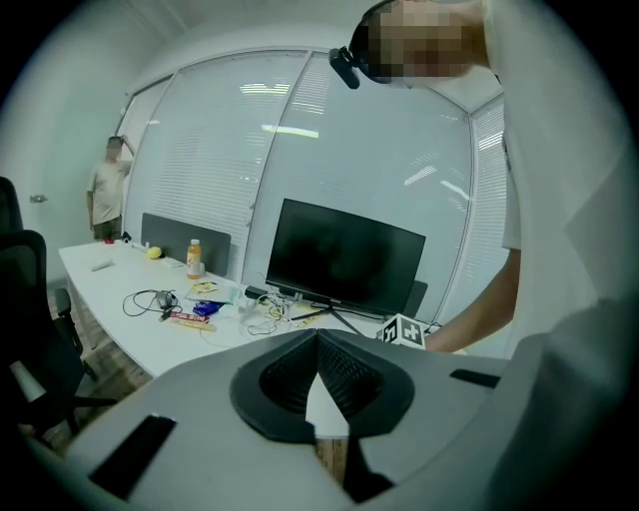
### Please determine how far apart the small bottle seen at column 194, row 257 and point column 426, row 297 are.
131.7 centimetres

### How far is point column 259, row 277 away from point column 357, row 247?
54.0 centimetres

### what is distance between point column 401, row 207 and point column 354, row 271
45.7 centimetres

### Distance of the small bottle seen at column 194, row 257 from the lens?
61.9 centimetres

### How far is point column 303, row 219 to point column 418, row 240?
48.3 centimetres

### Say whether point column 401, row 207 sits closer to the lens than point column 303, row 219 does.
no

